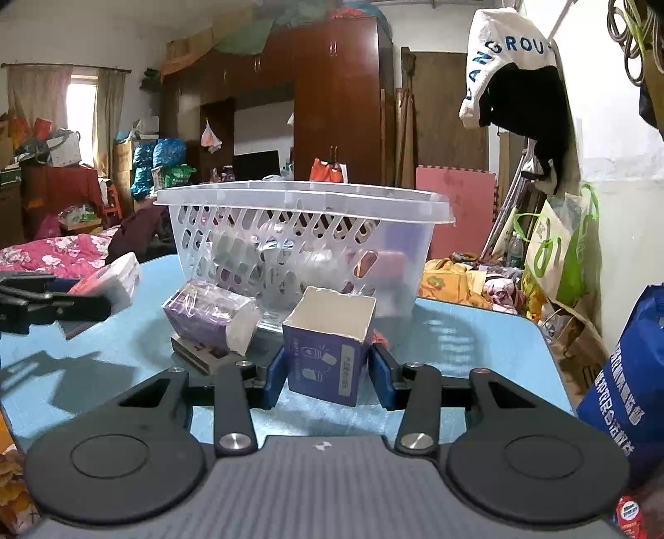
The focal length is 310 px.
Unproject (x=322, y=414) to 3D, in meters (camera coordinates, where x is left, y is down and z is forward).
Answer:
(0.005, 0.087, 0.185)

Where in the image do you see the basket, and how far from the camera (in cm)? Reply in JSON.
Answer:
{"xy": [302, 199], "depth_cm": 21.2}

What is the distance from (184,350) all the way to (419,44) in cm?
323.8

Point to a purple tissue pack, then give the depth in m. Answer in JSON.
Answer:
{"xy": [211, 315], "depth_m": 0.203}

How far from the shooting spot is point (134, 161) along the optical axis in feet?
9.19

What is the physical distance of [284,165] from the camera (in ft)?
9.94

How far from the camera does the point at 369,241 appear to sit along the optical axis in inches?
8.52

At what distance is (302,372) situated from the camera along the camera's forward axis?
0.420 ft

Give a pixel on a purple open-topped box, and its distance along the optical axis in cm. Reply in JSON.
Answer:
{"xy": [328, 348], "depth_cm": 12.1}

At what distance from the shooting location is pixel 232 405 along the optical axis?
0.07 metres

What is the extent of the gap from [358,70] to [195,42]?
2079mm

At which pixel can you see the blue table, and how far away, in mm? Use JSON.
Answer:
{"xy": [477, 332], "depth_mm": 290}

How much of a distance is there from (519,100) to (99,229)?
3285 mm

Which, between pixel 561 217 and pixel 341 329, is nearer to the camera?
pixel 341 329

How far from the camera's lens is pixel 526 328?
0.30 meters

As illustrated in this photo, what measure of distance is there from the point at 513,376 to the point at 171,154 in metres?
3.43

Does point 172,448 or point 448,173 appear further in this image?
point 448,173

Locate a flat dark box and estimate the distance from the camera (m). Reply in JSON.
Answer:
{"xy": [195, 353], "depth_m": 0.214}

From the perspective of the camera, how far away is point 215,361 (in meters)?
0.21

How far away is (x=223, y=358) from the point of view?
208mm

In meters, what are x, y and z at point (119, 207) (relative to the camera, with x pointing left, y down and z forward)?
(2.479, -0.830, 2.987)

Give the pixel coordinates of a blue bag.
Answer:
(626, 373)

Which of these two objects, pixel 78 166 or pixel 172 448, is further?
pixel 78 166
